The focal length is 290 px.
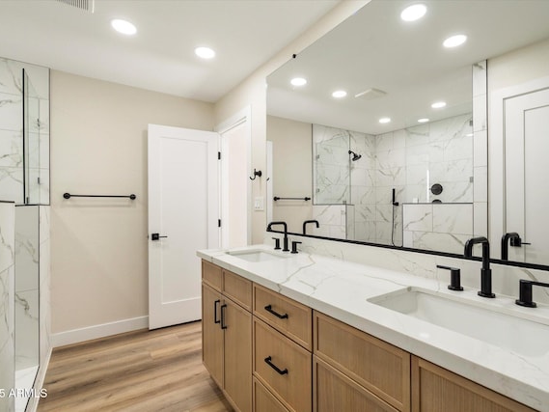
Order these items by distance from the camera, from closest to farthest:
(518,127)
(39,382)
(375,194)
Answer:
1. (518,127)
2. (375,194)
3. (39,382)

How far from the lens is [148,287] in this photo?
3128mm

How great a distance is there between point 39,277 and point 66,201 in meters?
0.88

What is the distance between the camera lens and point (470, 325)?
0.98m

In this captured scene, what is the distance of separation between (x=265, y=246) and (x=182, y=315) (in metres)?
1.45

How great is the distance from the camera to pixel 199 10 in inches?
72.0

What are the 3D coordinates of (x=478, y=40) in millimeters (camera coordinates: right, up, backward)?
(808, 658, -1122)

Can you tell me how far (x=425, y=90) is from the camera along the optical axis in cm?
135

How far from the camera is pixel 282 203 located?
2.36 m

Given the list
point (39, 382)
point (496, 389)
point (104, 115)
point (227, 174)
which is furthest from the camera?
point (227, 174)

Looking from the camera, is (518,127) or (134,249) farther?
(134,249)

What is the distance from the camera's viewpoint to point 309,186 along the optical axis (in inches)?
84.3

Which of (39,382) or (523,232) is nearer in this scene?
(523,232)

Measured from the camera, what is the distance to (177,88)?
3.06m

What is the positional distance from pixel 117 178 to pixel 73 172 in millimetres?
352

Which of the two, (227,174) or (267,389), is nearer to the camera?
(267,389)

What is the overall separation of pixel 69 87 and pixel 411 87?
115 inches

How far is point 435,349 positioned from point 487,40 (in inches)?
45.5

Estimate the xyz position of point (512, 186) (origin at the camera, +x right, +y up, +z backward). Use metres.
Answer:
(0.86, 0.07, -1.02)

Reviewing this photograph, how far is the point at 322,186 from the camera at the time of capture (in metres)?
2.01

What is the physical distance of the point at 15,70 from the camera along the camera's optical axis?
97.1 inches

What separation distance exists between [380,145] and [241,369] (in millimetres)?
1404

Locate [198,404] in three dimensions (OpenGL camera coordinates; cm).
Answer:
(-48, -126, -188)
